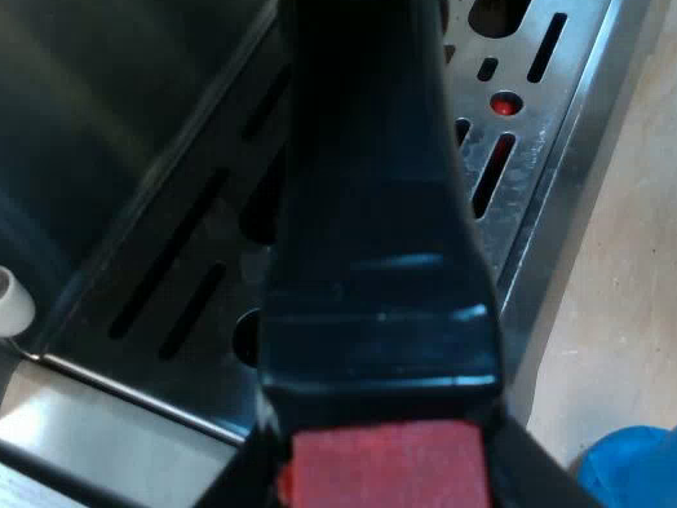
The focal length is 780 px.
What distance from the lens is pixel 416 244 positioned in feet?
0.30

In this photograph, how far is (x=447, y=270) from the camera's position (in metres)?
0.09

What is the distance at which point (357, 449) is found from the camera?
0.08m

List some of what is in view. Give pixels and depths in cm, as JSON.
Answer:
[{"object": "drip tray", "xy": [534, 144], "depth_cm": 25.7}, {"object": "handle", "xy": [372, 273], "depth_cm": 8.8}, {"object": "table", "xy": [650, 273], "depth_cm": 29.6}]

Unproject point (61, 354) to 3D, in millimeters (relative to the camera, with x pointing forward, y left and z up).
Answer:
(216, 76, -28)

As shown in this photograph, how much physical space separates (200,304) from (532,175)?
4.39 inches

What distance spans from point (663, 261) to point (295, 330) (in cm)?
25.0

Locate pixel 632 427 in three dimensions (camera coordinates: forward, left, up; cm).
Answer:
(25.1, -9.5, -5.6)

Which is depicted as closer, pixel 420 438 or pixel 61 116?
pixel 420 438

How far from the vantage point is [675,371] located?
27.4cm

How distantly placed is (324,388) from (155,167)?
18.2cm

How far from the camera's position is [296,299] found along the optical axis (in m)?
0.09

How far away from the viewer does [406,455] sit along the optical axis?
0.263ft

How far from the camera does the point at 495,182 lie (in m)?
0.25

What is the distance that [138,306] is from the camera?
22.5 cm

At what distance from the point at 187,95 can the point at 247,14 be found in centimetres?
4.1

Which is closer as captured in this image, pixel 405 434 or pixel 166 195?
pixel 405 434

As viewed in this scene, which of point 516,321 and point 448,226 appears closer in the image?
point 448,226
